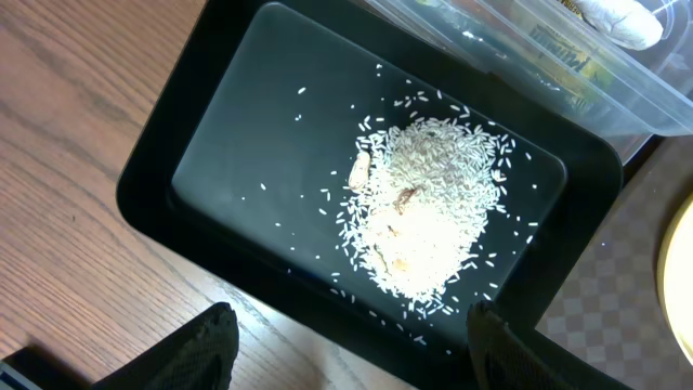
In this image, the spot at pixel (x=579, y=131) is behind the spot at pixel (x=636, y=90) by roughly 0.06 meters.
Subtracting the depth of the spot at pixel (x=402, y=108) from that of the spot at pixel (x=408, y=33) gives -0.04 meters.
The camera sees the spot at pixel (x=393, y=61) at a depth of 0.24 meters.
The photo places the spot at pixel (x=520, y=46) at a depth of 0.21 meters.
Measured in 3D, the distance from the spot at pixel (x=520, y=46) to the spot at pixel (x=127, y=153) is 0.28 meters.
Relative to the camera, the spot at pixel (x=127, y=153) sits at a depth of 0.26 meters.
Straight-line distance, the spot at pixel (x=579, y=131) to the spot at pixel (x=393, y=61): 0.12 meters.
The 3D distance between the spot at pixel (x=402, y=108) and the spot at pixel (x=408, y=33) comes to 0.05 meters.
